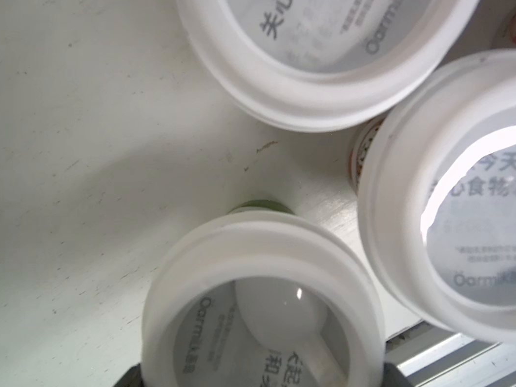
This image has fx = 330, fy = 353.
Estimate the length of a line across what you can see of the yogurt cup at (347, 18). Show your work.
Actual size ≈ 6.1 cm
Edge pixels: (180, 18), (469, 18)
Size in pixels = 469 - 180 = 289 px
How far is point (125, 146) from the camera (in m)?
0.150
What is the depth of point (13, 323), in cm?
17.1
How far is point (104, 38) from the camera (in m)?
0.139
